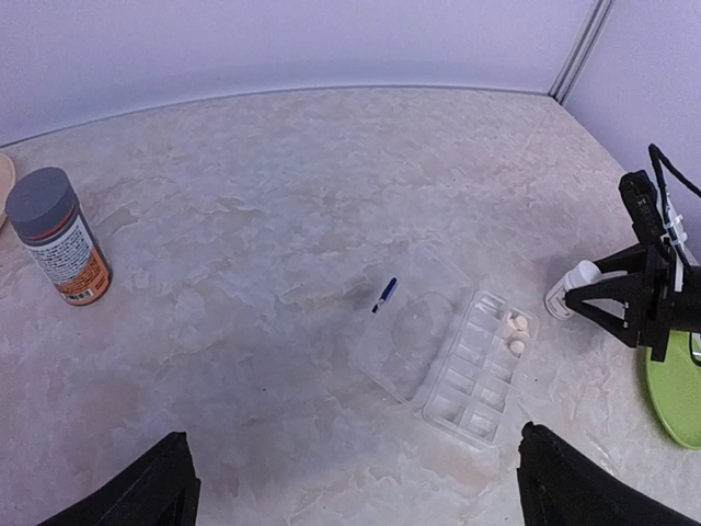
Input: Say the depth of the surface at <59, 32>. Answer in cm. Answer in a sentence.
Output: In this image, the depth of the surface at <59, 32> is roughly 31.7 cm.
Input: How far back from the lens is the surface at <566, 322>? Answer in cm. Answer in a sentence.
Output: In this image, the depth of the surface at <566, 322> is roughly 34.0 cm.
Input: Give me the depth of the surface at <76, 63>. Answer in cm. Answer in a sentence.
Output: Relative to the camera, the surface at <76, 63> sits at a depth of 36.0 cm.
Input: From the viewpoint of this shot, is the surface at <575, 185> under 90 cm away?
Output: yes
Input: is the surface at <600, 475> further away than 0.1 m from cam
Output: no
